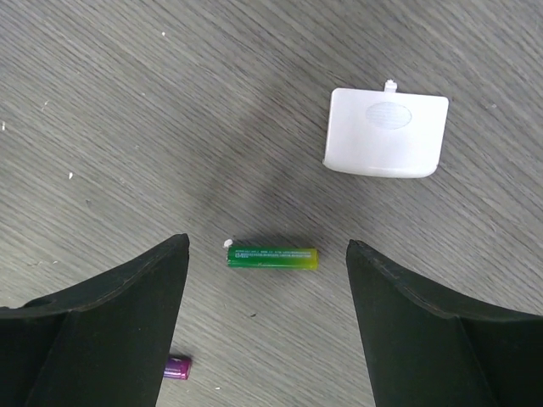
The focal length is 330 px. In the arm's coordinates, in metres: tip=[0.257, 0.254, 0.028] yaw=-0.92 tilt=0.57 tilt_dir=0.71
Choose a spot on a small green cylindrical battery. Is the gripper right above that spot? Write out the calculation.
Small green cylindrical battery: pixel (257, 258)
Going straight down, the gripper lands at: (268, 232)
Gap right in the image ≈ -0.005 m
Gap up in the image ≈ -0.008 m
Image right, in the arm's axes = (cos(yaw), sin(yaw)) = (cos(-0.92), sin(-0.92)) = (0.606, -0.796)
Image up, in the arm's axes = (-sin(yaw), cos(yaw)) = (0.796, 0.606)
Move = gap right × image right + gap up × image up = -0.005 × (0.606, -0.796) + (-0.008) × (0.796, 0.606) = (-0.009, -0.001) m
New position = tip + move = (0.257, 0.254) + (-0.009, -0.001) = (0.248, 0.253) m
Distance to move = √((-0.009)² + (-0.001)²) = 0.009 m
Lined up (within 0.02 m)? 0.009 < 0.02, so yes
